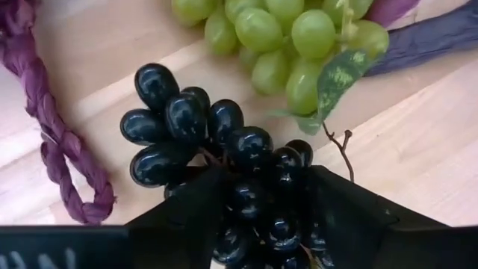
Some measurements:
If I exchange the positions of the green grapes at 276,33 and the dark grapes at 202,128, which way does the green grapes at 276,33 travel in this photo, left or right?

left

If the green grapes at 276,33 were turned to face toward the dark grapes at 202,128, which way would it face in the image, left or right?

left

